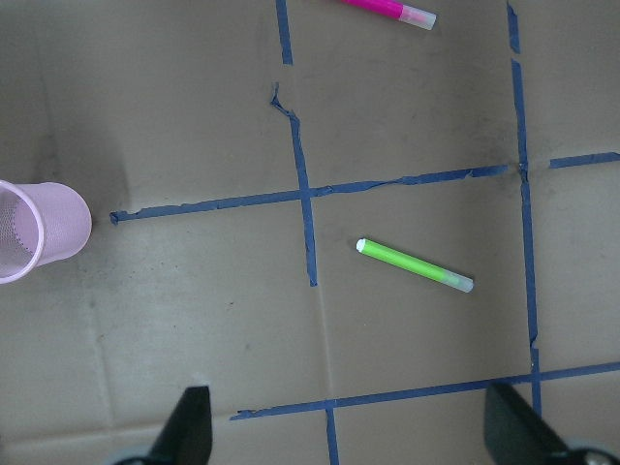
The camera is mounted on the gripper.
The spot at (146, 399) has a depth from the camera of 50.0 centimeters.
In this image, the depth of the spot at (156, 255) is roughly 48.2 centimeters.
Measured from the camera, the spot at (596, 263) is 49.7 centimeters away.
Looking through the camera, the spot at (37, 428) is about 50.1 centimeters away.
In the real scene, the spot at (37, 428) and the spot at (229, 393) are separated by 22.0 centimeters, point to point.
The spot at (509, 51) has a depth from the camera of 46.9 centimeters.
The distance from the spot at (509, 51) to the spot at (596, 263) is 25.1 centimeters.
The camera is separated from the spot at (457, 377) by 50.8 centimeters.
